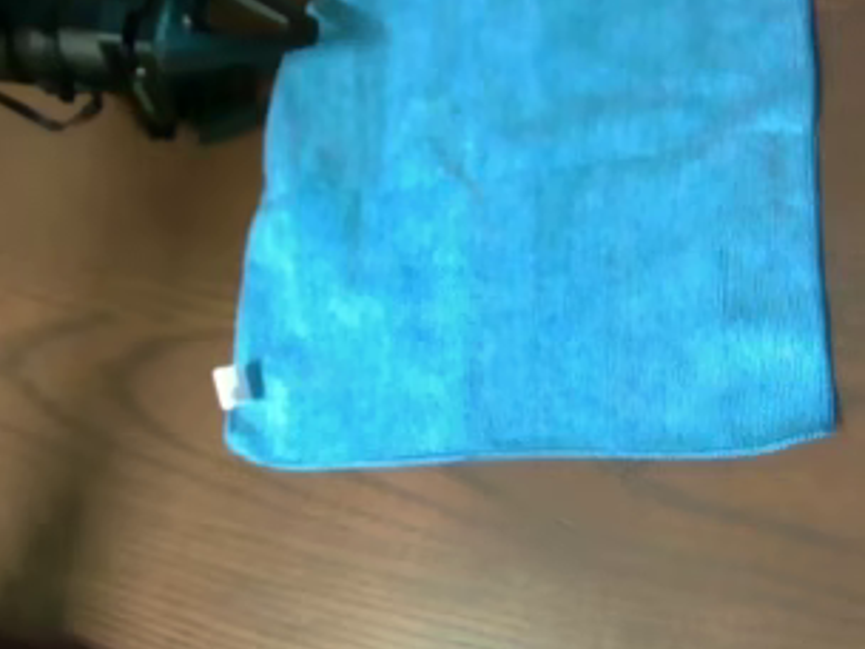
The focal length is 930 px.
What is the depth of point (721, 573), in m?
0.39
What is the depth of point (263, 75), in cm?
54.0
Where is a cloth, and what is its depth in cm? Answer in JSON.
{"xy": [536, 286], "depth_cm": 44.7}
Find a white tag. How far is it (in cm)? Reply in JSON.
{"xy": [229, 380], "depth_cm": 49.7}
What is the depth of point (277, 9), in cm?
47.0
